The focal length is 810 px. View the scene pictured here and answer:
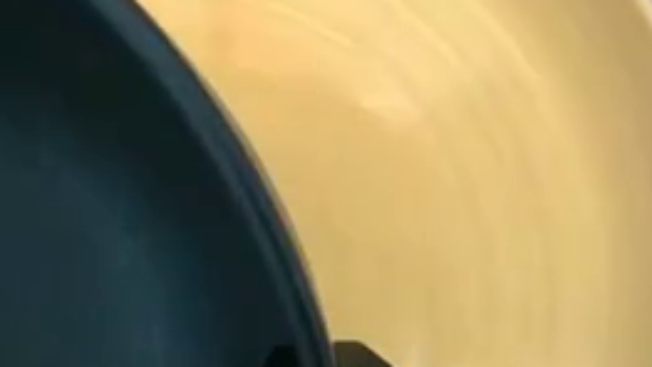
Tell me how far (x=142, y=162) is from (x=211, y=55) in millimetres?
101

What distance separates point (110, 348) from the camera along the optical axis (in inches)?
4.96

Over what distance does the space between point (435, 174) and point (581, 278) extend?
4.2cm

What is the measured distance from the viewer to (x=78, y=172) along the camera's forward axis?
0.121 metres

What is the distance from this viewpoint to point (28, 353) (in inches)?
5.01

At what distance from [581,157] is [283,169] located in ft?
0.236

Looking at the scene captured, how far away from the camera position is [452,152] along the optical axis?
20.3 centimetres

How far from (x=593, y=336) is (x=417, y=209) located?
0.166 feet

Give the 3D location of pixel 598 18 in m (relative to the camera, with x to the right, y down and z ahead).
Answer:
(0.059, -0.036, 0.186)

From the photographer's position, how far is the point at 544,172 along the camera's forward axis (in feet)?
0.649

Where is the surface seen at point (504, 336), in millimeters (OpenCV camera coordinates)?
(43, 38, 200)

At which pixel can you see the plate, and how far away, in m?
(511, 159), 0.200 m

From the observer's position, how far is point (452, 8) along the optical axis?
0.654 ft

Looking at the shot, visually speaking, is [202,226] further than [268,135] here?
No

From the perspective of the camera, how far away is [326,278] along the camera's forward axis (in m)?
0.209

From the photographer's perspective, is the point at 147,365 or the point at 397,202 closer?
the point at 147,365

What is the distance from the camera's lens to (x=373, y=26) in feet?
0.669

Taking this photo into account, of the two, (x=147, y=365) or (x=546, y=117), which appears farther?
(x=546, y=117)
